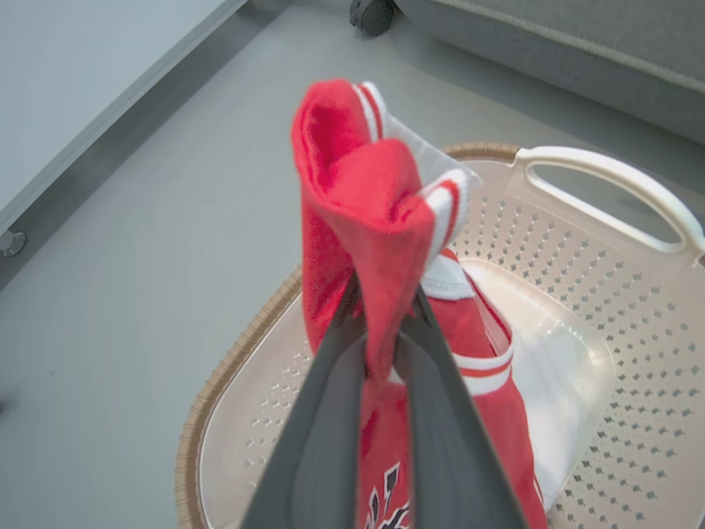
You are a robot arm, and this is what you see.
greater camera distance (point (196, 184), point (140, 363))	Point (196, 184)
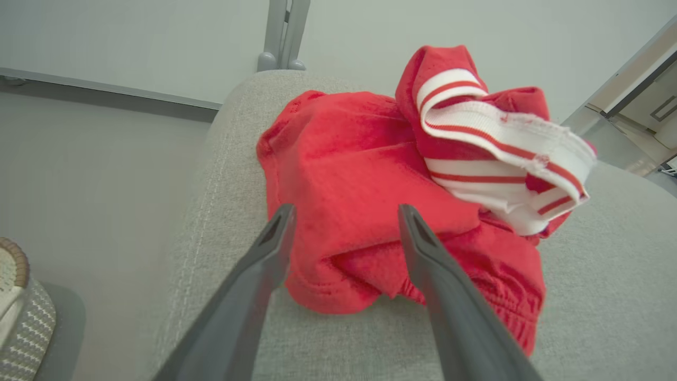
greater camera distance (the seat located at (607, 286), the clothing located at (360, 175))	The seat
